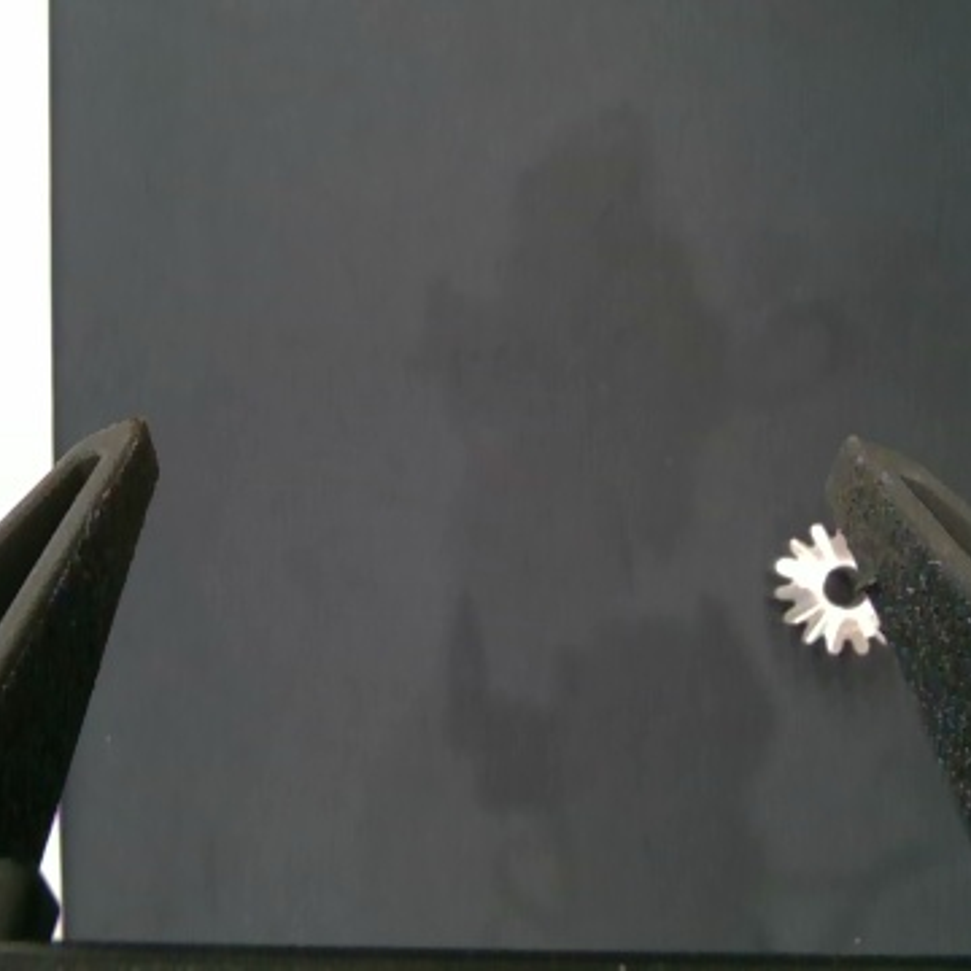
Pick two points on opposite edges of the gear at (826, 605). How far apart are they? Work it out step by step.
True span ≈ 4.3 cm
Edge pixels: (799, 540), (844, 647)
Span in pixels = sqrt((844 - 799)^2 + (647 - 540)^2) = 116 px
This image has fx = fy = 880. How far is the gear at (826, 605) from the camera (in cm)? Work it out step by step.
Distance = focal length * true span / span in pixels = 880 * 4.3 / 116 = 32.6 cm
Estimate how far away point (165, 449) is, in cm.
43.4
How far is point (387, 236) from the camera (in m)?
0.421
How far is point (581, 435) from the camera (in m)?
0.387
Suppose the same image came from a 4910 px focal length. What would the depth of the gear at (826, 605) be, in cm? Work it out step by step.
Distance = focal length * true span / span in pixels = 4910 * 4.3 / 116 = 182.0 cm
